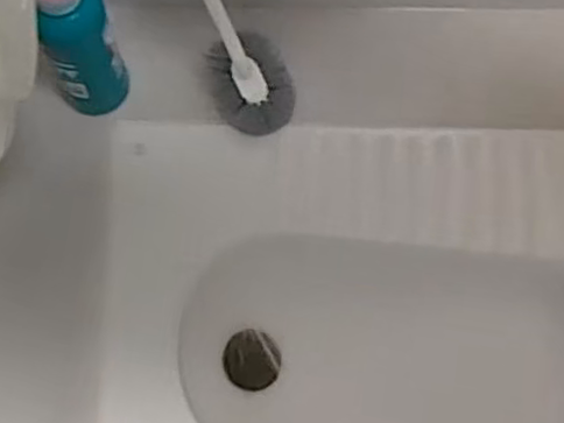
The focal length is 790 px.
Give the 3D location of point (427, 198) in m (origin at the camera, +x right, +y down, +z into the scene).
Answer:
(0.141, -0.013, 0.786)

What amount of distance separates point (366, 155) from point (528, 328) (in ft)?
0.724

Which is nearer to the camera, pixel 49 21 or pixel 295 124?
pixel 49 21

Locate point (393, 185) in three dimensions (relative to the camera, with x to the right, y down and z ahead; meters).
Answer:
(0.108, -0.025, 0.787)

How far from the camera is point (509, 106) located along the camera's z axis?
2.637 ft

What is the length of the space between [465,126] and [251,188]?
0.728 ft

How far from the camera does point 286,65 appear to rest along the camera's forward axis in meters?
0.781

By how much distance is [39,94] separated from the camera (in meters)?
0.762

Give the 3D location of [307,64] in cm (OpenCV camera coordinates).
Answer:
(2.4, -14.5, 78.6)

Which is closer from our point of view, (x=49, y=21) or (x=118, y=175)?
(x=49, y=21)

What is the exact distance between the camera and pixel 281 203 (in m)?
0.772

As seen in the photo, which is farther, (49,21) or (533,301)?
(533,301)

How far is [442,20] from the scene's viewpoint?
82.7cm

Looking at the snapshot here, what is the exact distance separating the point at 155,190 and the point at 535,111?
384mm

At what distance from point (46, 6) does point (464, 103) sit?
418 mm

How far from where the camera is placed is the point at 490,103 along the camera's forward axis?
0.803 meters

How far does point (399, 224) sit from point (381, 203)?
2.6 centimetres

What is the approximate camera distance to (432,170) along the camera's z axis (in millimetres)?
793

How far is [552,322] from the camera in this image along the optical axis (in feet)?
2.476

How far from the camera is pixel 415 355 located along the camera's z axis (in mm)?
768

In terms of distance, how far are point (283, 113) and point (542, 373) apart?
34.0 centimetres
